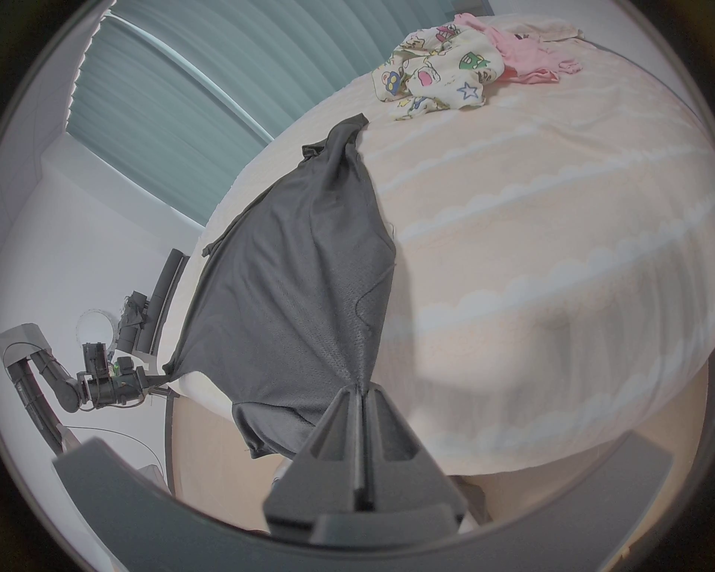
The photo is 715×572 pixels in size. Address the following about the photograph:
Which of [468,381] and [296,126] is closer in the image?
[468,381]

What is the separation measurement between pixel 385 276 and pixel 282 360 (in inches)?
4.50

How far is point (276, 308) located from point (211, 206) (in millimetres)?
2500

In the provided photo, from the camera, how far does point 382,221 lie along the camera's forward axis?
16.3cm

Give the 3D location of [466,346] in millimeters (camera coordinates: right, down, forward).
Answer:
(62, 34, 98)

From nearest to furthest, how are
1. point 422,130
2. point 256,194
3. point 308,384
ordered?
point 308,384 < point 422,130 < point 256,194

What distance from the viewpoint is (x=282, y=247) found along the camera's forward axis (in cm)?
22.3

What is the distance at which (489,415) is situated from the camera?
76 millimetres

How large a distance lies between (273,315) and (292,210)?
0.153 m

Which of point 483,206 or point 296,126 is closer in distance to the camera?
point 483,206

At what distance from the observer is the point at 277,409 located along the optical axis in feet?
0.465

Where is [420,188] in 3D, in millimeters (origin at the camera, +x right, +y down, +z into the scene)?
(60, -91, 165)

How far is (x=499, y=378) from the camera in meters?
0.081

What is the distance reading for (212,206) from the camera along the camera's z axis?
183.7 cm

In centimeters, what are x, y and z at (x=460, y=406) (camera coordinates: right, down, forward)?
(5.6, 6.5, 8.6)

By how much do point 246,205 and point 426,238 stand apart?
57.2cm

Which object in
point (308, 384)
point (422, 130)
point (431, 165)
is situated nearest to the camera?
point (308, 384)

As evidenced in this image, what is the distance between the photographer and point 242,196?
2.076 feet

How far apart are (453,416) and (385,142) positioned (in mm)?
307

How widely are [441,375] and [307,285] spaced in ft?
0.417

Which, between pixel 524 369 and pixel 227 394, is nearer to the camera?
pixel 524 369

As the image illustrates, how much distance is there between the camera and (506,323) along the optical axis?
0.090m

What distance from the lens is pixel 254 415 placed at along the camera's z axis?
0.151 metres
